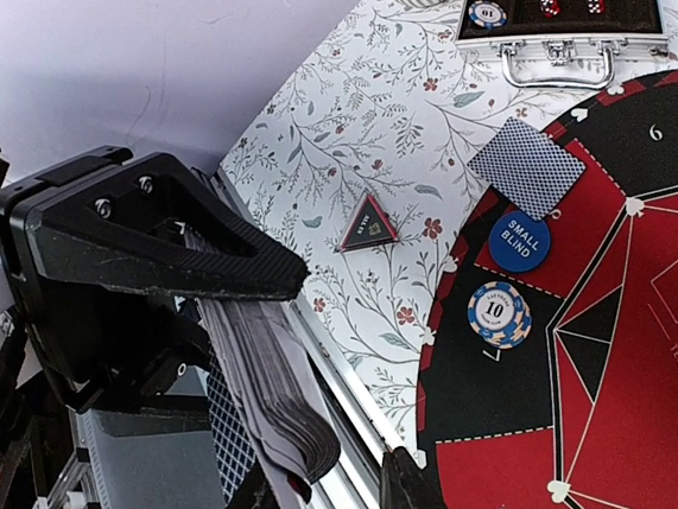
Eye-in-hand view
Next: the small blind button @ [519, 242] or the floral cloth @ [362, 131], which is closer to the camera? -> the small blind button
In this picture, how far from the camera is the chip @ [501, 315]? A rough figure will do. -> approx. 26 centimeters
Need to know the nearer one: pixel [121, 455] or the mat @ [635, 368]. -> the mat @ [635, 368]
